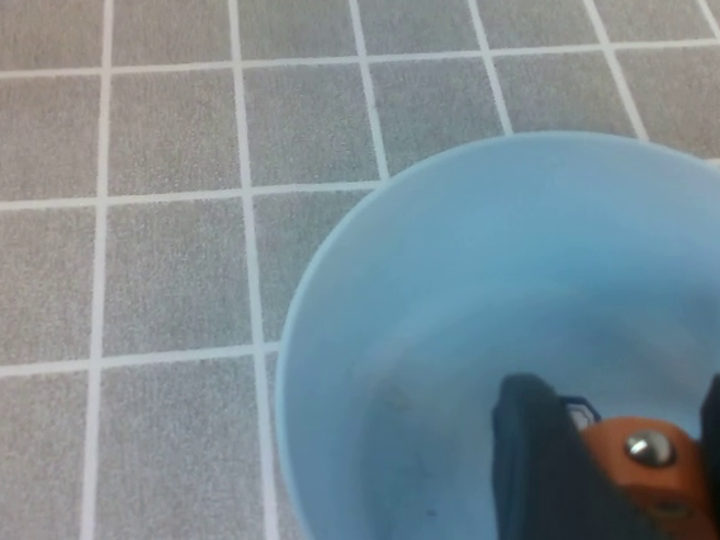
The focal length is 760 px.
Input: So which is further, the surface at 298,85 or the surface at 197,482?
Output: The surface at 298,85
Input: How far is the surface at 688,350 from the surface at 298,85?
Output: 5.1 inches
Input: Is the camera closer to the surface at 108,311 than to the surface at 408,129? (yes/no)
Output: Yes
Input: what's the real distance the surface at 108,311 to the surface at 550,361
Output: 4.3 inches
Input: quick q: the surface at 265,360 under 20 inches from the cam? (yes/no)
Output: Yes
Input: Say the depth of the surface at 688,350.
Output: 7.4 inches
